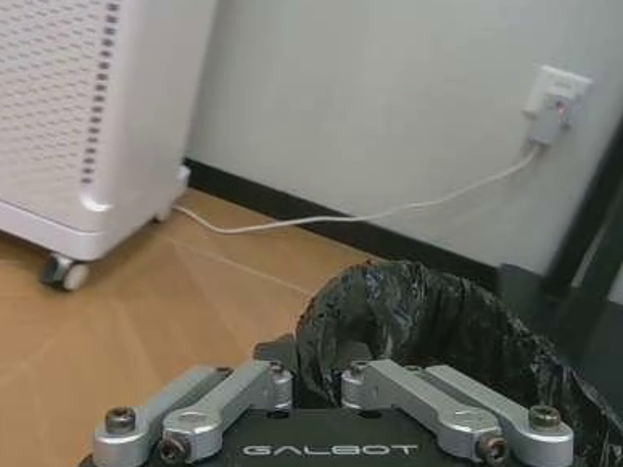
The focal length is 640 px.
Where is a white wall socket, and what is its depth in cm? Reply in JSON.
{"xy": [556, 82], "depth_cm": 107.2}
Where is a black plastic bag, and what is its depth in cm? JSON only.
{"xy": [420, 316], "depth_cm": 26.9}
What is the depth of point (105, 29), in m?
0.75
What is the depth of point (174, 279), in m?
1.00
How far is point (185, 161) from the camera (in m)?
1.32
